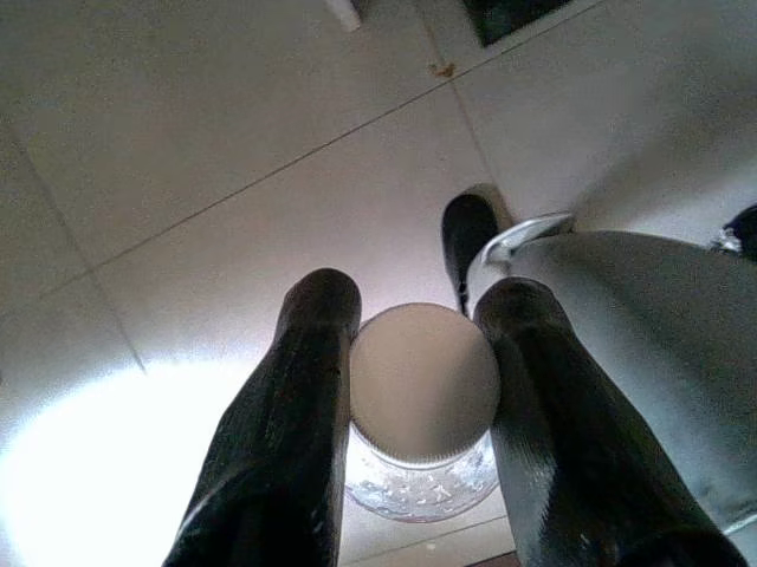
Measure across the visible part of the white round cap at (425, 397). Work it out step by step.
Real size ≈ 2.9 cm
Edge pixels: (425, 304), (425, 462)
Apparent size = 462 - 304 = 158 px
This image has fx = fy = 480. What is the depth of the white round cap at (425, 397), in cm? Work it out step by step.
Distance = focal length * real size / apparent size = 480 * 2.9 / 158 = 8.8 cm
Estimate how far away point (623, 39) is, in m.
0.535
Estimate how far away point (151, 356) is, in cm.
69.8
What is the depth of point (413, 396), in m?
0.082
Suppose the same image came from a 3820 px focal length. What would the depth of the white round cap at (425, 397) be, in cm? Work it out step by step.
Distance = focal length * real size / apparent size = 3820 * 2.9 / 158 = 70.1 cm
